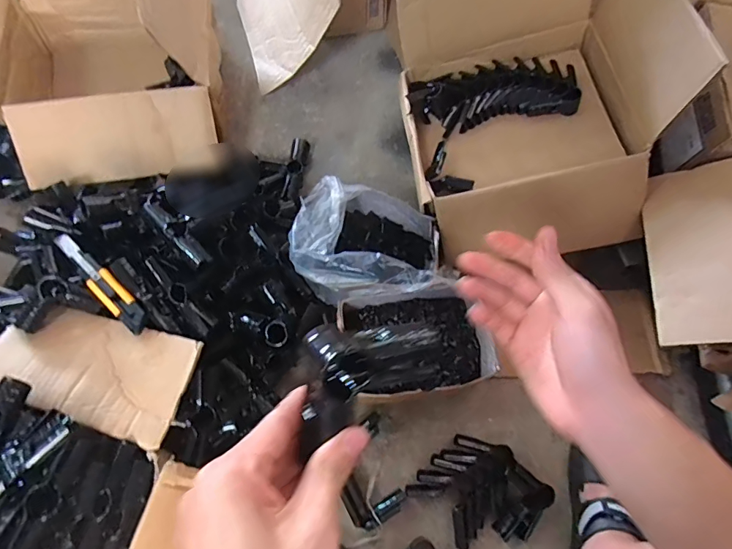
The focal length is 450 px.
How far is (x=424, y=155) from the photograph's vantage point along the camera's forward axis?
2.509ft

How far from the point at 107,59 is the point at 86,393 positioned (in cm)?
77.5

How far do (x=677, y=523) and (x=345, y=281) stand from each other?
449 mm

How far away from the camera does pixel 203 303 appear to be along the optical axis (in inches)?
25.23

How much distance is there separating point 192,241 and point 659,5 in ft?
2.330

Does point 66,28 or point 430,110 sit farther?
point 66,28

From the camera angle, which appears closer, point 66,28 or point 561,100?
point 561,100

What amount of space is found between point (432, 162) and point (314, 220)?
8.92 inches

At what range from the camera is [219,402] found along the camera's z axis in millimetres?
607

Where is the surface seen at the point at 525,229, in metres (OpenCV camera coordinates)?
(0.249, -0.070, 0.707)

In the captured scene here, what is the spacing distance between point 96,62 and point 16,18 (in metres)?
0.163

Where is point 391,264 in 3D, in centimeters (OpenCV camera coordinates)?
(3.6, -1.4, 63.2)

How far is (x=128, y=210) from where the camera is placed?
66.8 cm

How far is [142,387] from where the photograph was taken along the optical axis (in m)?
0.568

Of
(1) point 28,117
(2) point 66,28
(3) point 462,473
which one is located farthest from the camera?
(2) point 66,28

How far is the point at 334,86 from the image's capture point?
3.148ft

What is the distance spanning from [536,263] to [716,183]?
0.485 metres

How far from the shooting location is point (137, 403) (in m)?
0.559

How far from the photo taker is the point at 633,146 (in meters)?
0.679

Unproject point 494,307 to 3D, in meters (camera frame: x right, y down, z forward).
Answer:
(0.103, 0.027, 0.364)

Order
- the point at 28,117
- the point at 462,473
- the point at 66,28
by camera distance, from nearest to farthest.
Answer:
the point at 462,473
the point at 28,117
the point at 66,28

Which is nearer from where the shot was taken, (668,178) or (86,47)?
(668,178)

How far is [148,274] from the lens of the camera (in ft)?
2.110
